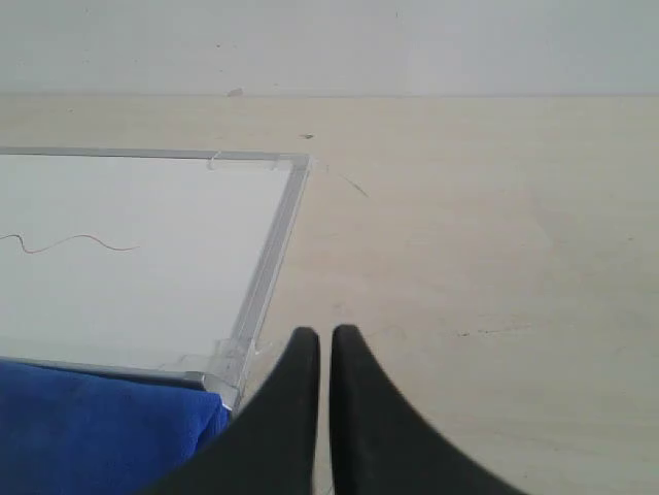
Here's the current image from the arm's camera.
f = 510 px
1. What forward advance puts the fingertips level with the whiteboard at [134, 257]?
approx. 11.1 inches
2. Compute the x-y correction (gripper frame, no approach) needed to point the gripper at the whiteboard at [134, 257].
left: 6.1 inches / down: 3.8 inches
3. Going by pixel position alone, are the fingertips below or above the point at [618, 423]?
above
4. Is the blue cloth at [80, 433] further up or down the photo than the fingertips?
down
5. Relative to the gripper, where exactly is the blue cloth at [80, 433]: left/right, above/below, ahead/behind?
left: 4.8 inches / down: 4.4 inches / forward: 4.0 inches
